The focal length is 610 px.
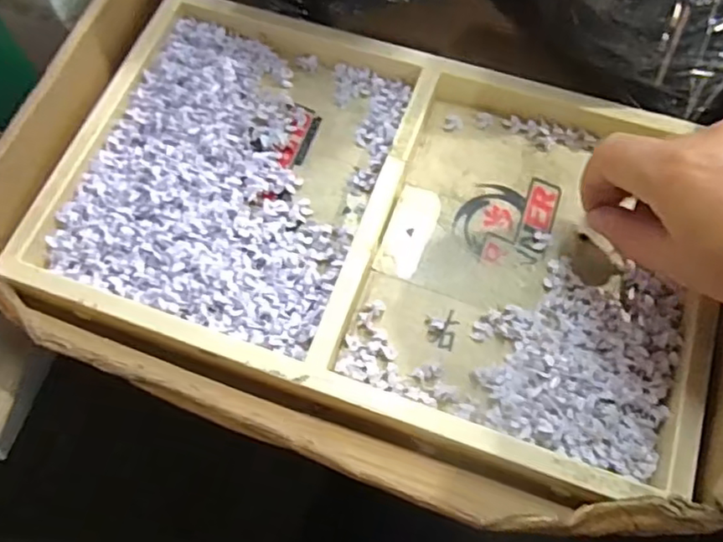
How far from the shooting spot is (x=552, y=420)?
0.893 feet

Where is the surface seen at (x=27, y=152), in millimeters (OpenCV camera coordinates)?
(-161, -57, 289)

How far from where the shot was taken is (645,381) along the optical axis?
0.28 m

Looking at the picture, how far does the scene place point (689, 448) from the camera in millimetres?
256

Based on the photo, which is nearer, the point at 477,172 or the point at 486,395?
the point at 486,395

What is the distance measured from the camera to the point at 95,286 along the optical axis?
0.956 feet

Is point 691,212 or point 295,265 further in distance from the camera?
point 295,265

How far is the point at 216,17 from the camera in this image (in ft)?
1.17

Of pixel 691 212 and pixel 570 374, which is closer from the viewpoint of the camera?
pixel 691 212

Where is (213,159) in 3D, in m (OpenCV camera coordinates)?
(-0.078, -0.059, 0.320)

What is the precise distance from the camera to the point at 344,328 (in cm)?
28.5

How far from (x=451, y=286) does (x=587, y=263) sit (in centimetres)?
6.9

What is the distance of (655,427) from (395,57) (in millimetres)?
230

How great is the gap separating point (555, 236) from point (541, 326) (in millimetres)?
52

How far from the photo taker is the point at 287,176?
328mm

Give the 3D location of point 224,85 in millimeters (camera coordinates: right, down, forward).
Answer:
(-77, -103, 339)

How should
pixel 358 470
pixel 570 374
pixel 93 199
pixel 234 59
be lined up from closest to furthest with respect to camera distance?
pixel 358 470
pixel 570 374
pixel 93 199
pixel 234 59

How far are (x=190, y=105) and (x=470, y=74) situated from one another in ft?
0.50

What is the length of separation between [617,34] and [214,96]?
210 millimetres

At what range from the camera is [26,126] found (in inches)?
11.20

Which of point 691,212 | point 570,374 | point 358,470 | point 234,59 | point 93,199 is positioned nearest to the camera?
point 691,212

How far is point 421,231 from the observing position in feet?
1.04

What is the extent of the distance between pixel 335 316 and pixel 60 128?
17.1cm
